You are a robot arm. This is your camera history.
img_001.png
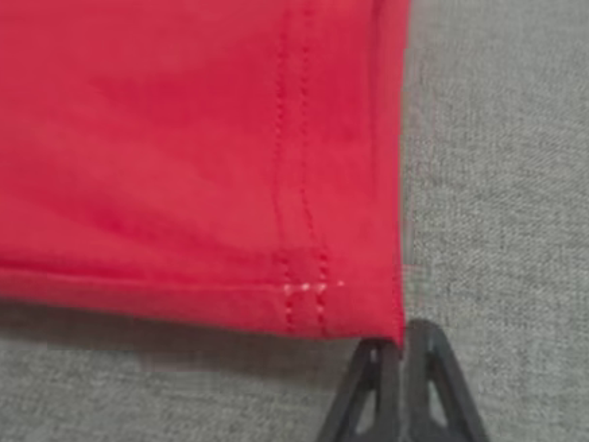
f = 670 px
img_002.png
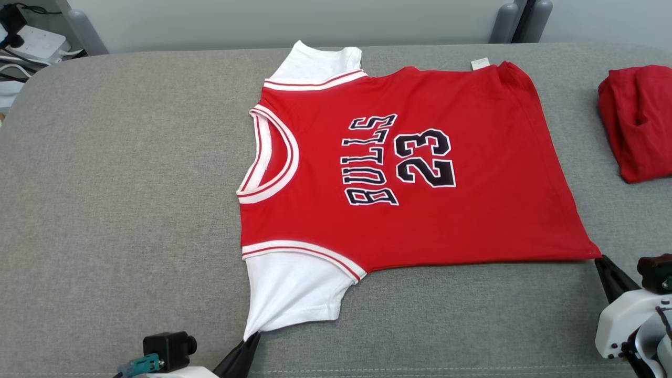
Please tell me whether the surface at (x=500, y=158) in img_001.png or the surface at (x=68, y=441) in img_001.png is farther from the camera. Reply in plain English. The surface at (x=500, y=158) in img_001.png sits farther back.
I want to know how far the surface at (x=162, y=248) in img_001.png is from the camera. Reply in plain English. Close to 0.122 m.
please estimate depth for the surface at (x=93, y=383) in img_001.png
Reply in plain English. Roughly 0.117 m from the viewpoint.
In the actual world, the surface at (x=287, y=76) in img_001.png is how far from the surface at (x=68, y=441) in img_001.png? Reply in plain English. The distance is about 0.080 m.
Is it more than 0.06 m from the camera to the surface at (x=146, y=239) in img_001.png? Yes
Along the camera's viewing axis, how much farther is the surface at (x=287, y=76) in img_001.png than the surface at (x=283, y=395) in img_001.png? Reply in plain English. That's about 0.025 m.
